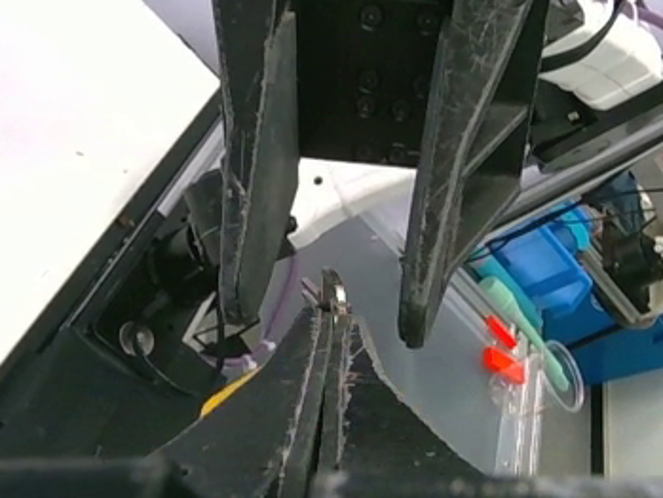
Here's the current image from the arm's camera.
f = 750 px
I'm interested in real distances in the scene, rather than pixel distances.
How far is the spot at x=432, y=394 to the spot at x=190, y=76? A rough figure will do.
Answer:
~17 in
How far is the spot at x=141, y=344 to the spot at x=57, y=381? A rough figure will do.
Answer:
~3 in
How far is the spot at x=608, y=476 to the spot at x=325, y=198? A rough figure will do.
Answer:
~99 in
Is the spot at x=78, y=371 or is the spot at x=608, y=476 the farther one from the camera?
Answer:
the spot at x=608, y=476
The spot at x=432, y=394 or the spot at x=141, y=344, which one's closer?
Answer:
the spot at x=141, y=344
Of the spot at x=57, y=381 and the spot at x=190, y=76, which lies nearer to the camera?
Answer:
the spot at x=57, y=381
